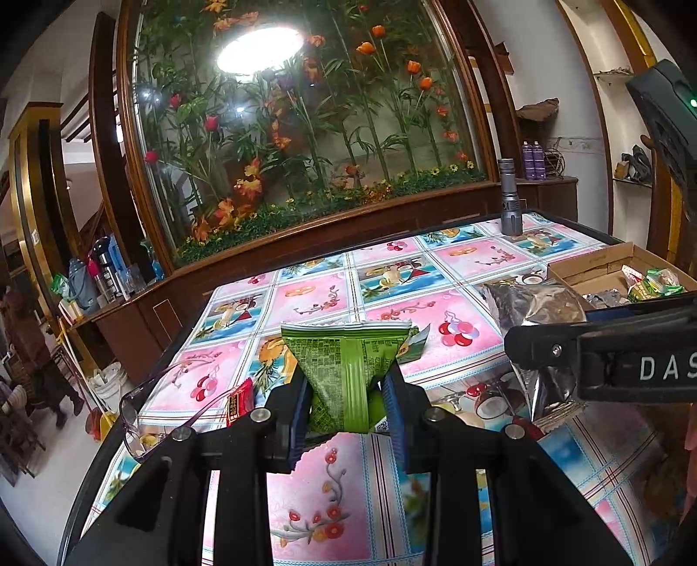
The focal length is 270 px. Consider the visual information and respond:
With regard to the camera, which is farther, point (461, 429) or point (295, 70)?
point (295, 70)

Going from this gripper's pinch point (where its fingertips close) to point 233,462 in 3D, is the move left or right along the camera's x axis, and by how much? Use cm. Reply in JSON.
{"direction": "left", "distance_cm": 2.9}

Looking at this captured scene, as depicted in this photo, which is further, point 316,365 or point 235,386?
point 235,386

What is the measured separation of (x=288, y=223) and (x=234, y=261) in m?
0.317

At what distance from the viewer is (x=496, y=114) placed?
3.769 feet

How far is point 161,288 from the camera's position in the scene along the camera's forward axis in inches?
44.81

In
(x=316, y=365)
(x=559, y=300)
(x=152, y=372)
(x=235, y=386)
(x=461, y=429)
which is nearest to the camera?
(x=461, y=429)

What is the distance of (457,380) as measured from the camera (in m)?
0.202

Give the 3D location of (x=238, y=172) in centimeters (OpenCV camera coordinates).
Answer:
(-51.7, -57.4, 110.5)

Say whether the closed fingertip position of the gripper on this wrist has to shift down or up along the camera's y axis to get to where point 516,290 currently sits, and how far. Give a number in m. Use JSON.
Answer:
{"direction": "up", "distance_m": 0.036}

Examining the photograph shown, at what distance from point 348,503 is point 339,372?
110mm

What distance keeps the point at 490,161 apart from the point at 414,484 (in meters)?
1.514

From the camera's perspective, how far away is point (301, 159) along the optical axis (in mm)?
1139

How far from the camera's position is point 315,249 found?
4.052 ft

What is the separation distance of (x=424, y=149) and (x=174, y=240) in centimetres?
139.3

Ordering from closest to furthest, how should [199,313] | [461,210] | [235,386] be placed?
1. [235,386]
2. [199,313]
3. [461,210]

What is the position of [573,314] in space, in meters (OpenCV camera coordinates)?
(0.132, 0.012, 0.115)

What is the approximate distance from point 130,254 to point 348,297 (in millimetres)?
1374

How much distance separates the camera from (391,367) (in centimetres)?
10.5

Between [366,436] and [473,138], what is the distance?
153.3 centimetres

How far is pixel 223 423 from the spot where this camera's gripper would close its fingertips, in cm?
17.4

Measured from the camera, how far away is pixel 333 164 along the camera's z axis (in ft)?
3.881

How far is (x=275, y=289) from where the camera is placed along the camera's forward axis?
47.9 centimetres

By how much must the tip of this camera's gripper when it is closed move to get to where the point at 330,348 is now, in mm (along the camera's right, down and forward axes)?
(-7, -13, -26)

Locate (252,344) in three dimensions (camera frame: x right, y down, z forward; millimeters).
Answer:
(-127, 68, 339)

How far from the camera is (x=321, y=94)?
101.2cm
